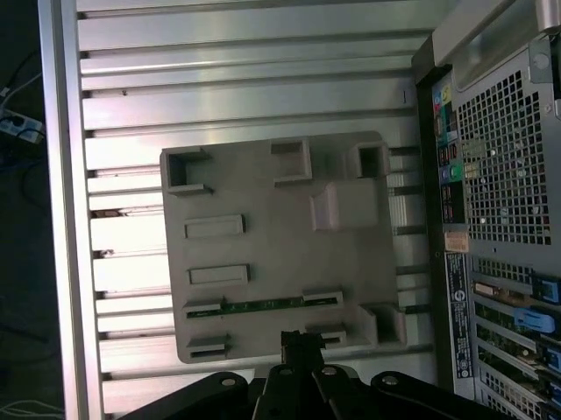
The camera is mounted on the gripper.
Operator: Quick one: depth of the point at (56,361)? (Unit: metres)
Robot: 1.153 metres
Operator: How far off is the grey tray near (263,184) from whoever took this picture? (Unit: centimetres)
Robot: 33.4 centimetres
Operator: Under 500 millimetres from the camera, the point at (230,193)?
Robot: yes
